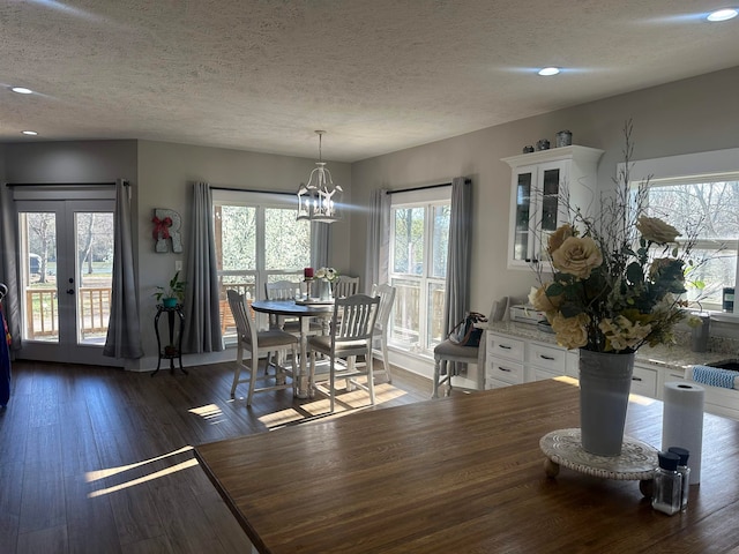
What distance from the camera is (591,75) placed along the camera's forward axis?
129 inches

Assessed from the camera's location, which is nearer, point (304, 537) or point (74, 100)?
point (304, 537)

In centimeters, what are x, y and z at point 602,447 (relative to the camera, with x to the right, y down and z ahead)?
(60, 44, 129)

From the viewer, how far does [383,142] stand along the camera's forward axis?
561 centimetres

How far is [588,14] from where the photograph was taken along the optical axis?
2.39 meters

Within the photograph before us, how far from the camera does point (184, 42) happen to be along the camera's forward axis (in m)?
2.81

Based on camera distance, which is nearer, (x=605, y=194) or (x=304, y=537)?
(x=304, y=537)

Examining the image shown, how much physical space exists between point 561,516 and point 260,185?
19.2 ft

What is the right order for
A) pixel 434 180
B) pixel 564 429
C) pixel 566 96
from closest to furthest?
pixel 564 429, pixel 566 96, pixel 434 180

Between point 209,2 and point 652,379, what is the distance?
3080mm

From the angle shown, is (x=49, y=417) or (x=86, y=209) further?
(x=86, y=209)

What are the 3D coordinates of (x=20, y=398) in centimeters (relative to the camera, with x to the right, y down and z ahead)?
(-332, 116, 471)

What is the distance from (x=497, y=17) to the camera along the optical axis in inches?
96.0

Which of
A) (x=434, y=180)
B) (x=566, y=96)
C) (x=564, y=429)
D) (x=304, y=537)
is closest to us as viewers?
(x=304, y=537)

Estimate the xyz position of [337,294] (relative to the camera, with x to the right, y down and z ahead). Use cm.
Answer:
(-40, 22, 617)

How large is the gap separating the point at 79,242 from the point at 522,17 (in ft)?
18.1

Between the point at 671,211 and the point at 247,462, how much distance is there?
338 centimetres

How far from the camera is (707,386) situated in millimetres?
2568

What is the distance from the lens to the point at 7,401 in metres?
4.43

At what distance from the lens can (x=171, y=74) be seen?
3.37 meters

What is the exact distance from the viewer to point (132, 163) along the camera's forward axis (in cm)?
564

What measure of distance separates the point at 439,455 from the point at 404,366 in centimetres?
470

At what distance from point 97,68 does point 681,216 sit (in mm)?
4066
